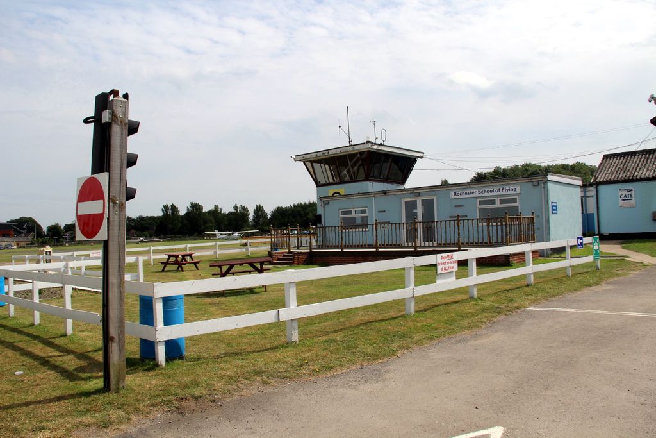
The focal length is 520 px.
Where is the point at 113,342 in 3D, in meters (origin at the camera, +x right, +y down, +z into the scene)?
(-2.19, 1.26, 5.32)

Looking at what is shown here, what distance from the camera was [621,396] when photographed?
4828 millimetres

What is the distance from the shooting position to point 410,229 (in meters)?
22.9

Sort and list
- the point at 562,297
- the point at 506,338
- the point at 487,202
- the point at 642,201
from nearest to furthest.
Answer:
the point at 506,338, the point at 562,297, the point at 487,202, the point at 642,201

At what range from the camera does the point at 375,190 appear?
27156 mm

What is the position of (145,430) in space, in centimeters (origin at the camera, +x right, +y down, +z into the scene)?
(-154, 178, 438)

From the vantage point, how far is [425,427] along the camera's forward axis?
430cm

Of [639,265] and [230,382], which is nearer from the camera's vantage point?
[230,382]

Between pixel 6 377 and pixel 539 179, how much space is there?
18.2 m

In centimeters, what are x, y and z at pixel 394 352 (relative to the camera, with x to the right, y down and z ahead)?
(87, 174, 678)

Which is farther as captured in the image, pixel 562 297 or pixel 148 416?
pixel 562 297

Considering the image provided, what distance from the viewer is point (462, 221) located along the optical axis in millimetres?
21016

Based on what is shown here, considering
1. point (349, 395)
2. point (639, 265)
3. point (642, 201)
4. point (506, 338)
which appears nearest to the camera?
point (349, 395)

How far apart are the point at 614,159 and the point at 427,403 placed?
33719 mm

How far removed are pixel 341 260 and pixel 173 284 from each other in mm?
16064

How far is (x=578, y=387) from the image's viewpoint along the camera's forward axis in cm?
516

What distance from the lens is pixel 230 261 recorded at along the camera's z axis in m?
14.8

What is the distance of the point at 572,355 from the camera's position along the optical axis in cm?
631

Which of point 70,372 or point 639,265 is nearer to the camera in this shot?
point 70,372

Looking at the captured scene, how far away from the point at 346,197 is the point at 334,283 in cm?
1054

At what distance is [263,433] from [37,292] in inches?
276

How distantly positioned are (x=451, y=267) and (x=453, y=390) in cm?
512

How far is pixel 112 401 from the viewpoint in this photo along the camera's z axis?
5.02m
